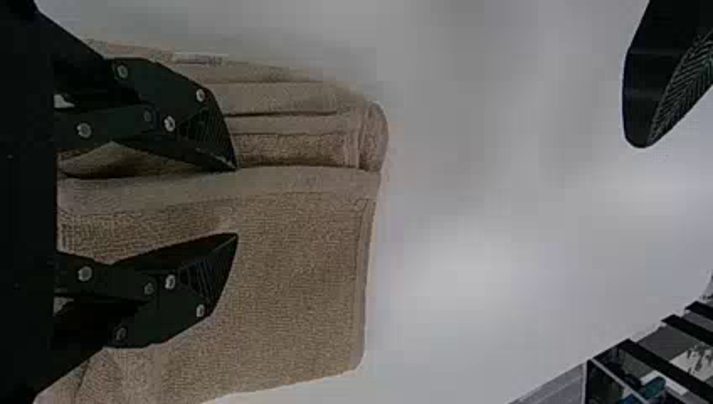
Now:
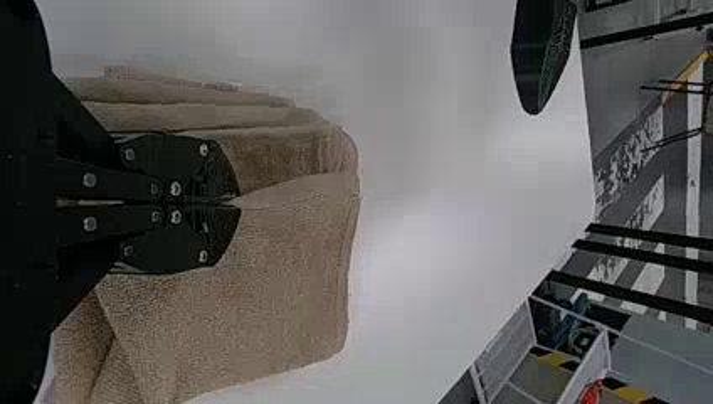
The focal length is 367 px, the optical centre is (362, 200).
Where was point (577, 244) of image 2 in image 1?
[670, 320]
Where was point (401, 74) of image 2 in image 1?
[468, 52]
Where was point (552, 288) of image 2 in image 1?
[620, 358]
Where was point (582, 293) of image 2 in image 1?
[659, 377]
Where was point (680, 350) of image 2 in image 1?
out of view
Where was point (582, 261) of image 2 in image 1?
[670, 341]
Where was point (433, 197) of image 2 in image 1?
[473, 215]
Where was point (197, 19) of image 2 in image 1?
out of view
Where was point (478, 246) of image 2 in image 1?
[520, 290]
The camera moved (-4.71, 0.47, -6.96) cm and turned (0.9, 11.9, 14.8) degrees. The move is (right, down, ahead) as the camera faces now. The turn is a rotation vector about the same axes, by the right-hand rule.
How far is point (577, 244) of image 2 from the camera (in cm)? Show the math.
In image 1: (670, 320)
Lens distortion: small
Corrected for the turn = (670, 320) rotated by (-0.9, -11.9, -14.8) degrees = (577, 247)
Shift in y = 247 - 244 = 3 px, too small to triangulate
Estimated depth ~ 213.9 cm
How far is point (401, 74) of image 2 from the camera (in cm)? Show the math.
In image 1: (468, 52)
Lens distortion: small
Corrected for the turn = (468, 52) rotated by (-0.9, -11.9, -14.8) degrees = (351, 51)
Shift in x = 351 - 401 = -50 px
Pixels from centre = 351 - 362 = -11 px
Depth = (focal length * move right - pixels from centre * move ahead) / shift = (367 * (-4.71) - (-11) * (-6.96)) / (-50) = (-1728.57 - 76.56) / (-50) = -1805.13 / (-50) = 36.1 cm
